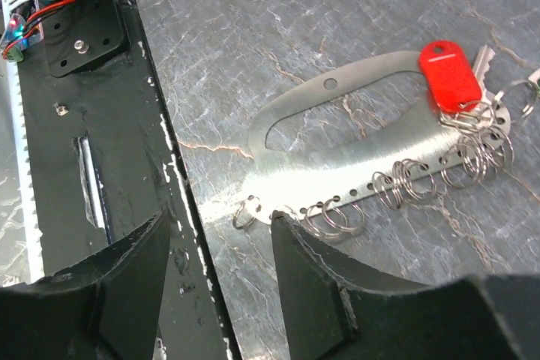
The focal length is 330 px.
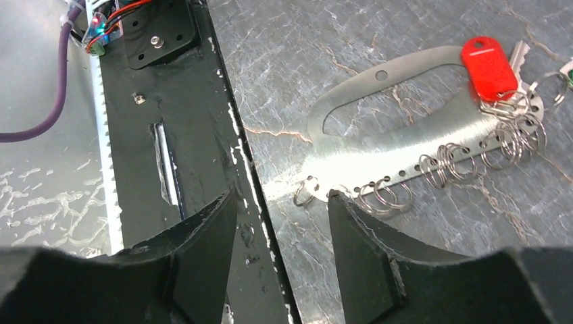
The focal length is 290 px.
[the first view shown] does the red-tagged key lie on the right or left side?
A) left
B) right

B

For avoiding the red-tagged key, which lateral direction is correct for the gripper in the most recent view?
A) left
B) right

A

